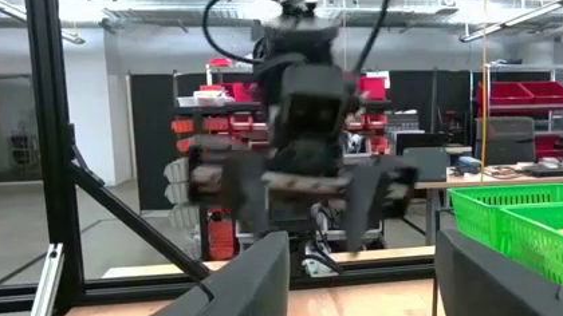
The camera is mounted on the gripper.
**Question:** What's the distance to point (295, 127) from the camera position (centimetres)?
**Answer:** 35.0 centimetres.

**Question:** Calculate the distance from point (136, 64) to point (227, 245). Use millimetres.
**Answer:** 3306 millimetres.

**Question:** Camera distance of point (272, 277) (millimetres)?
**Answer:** 83 millimetres.

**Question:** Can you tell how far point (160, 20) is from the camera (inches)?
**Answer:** 198.3 inches.

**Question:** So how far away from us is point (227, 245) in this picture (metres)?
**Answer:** 2.593 metres.

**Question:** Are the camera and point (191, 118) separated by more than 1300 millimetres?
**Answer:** Yes.

